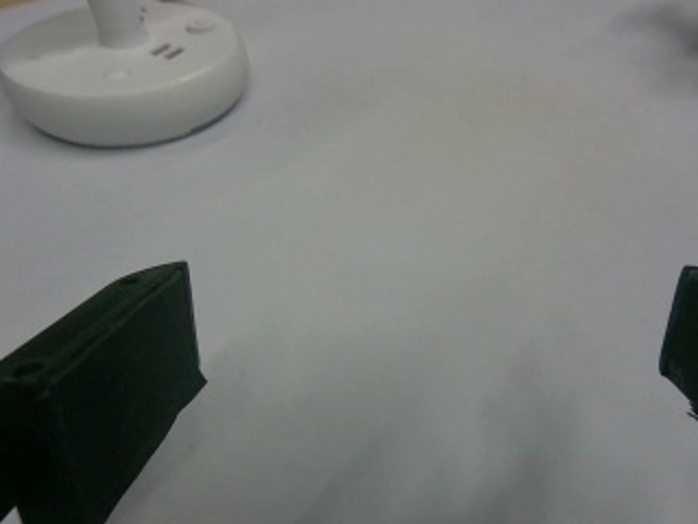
Relative to the camera, the spot at pixel (683, 437) sits at a depth of 140 millimeters.
A straight line from the spot at pixel (271, 38) to the spot at pixel (683, 437) would be 322 millimeters long.
The spot at pixel (422, 217) has a depth from the camera of 208 millimeters.
The distance between the lens and the spot at pixel (149, 99) is 224 millimeters.
The distance from the camera to the spot at pixel (400, 201) is 214 millimeters.
The distance of the spot at pixel (400, 201) from the spot at pixel (149, 99) is about 125 millimeters.
The camera's distance to the spot at pixel (271, 38) comes out to 328 millimeters.
